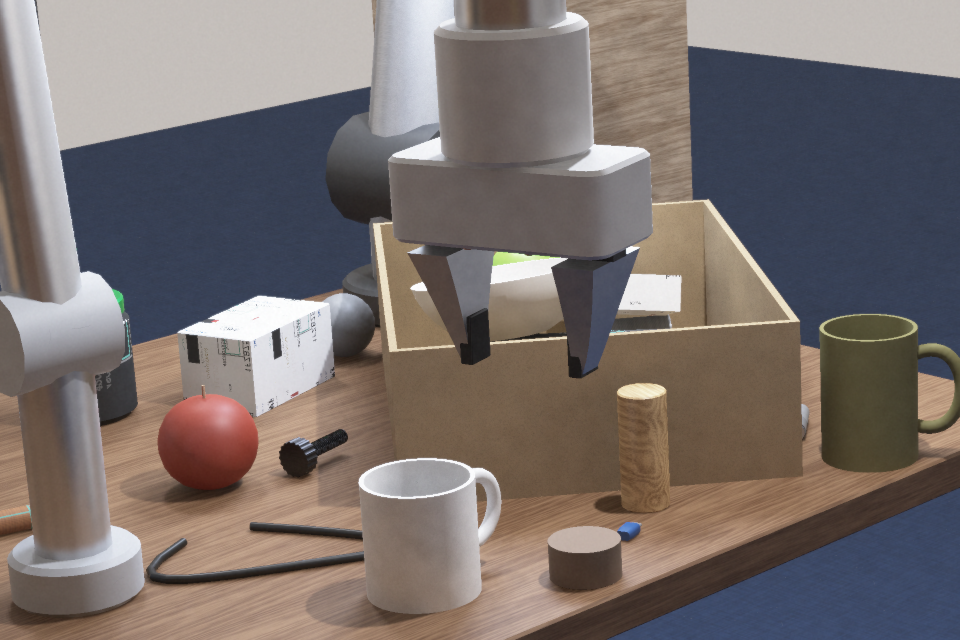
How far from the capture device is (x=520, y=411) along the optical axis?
172.2 cm

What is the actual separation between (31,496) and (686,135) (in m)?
2.250

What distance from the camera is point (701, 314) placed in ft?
6.972

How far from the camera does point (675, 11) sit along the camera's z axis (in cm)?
363.3

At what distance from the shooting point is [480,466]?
1.731 m

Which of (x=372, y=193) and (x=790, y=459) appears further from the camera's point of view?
(x=372, y=193)

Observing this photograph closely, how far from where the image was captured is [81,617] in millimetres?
1569

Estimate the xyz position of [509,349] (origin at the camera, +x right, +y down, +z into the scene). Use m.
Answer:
(0.021, 0.021, 1.708)

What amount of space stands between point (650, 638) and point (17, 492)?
1.554 m

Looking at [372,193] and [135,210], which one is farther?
[135,210]

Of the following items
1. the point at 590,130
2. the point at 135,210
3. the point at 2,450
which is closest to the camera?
the point at 590,130

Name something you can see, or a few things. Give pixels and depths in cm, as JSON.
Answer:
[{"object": "plug", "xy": [629, 530], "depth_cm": 164.5}, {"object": "cap", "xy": [585, 557], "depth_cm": 155.9}]

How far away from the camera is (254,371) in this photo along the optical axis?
1.950 m

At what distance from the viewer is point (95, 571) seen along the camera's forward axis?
1562 millimetres

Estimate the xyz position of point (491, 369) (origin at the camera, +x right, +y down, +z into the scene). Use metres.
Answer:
(0.008, 0.036, 1.711)

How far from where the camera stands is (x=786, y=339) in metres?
1.722

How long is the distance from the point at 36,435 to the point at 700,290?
2.480 feet

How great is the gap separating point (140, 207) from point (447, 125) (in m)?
4.922
